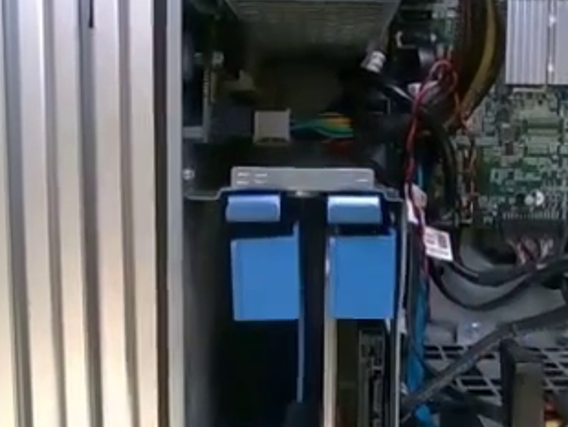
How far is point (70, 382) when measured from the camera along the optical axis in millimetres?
394

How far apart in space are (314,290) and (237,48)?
3.49 inches

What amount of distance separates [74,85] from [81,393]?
164mm

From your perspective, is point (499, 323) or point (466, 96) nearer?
point (466, 96)

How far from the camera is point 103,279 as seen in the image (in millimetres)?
393

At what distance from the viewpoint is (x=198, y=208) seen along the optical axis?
0.770 feet

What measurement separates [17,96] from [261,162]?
0.17m

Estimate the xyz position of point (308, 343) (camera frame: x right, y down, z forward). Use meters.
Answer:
(0.009, 0.045, 0.252)

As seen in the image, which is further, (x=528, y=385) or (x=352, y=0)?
(x=352, y=0)

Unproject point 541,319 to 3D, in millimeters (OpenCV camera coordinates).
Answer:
(132, 55, 366)

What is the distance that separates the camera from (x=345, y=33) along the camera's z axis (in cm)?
27.4

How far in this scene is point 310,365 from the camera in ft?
0.84

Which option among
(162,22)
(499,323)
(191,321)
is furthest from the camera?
(499,323)

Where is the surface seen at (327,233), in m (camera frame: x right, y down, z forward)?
(0.014, 0.006, 0.229)

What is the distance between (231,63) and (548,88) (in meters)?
0.18

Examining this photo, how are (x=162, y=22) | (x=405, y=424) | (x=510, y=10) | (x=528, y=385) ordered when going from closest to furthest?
1. (x=528, y=385)
2. (x=162, y=22)
3. (x=405, y=424)
4. (x=510, y=10)

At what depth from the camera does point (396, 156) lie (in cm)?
31.2

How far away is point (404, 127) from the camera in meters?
0.31

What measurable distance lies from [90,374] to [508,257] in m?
0.23

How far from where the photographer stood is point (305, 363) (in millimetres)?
249

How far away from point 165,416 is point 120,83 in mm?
219

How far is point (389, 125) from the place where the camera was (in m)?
0.31

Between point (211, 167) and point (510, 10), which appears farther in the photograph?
point (510, 10)
